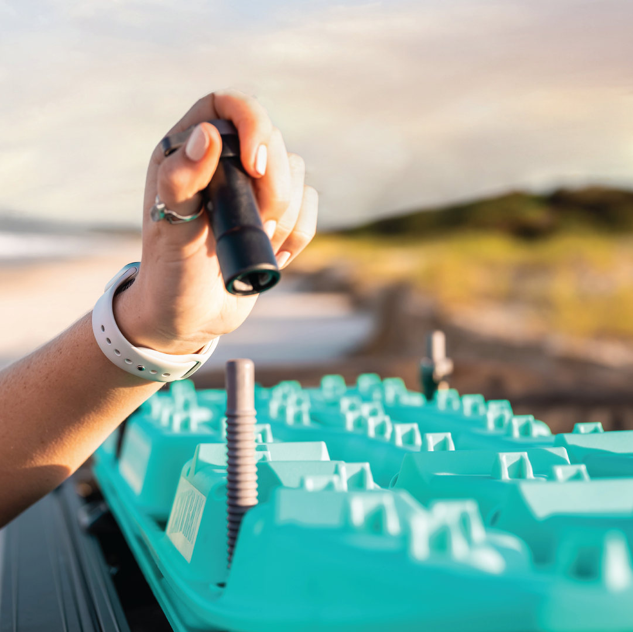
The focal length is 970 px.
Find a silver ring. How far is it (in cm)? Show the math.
Location: (170, 215)
Opposite edges: (149, 210), (197, 218)
Apparent span = √((197 − 149)² + (218 − 210)²) = 49 px
Physical span ≈ 2.5 cm
Depth = focal length × physical span / apparent span = 970 × 2.5 / 49 = 49.5 cm
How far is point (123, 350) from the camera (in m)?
0.580
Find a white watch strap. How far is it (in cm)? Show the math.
Location: (139, 354)
Opposite edges: (96, 302), (184, 378)
Apparent span = √((184 − 96)² + (378 − 302)²) = 116 px
Physical span ≈ 7.0 cm
Depth = focal length × physical span / apparent span = 970 × 7.0 / 116 = 58.5 cm
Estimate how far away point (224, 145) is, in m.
0.481
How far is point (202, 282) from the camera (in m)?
0.545
